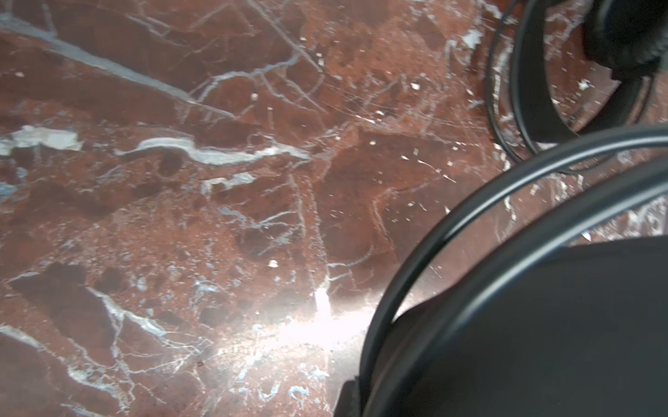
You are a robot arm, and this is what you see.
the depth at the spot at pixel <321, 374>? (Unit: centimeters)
25.7
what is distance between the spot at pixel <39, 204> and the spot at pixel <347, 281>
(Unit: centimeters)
20.9
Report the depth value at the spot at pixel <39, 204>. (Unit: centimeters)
21.5
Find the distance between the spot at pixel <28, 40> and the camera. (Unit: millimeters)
214
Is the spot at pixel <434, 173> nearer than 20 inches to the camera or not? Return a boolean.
true
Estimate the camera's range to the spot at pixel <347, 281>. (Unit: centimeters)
26.2
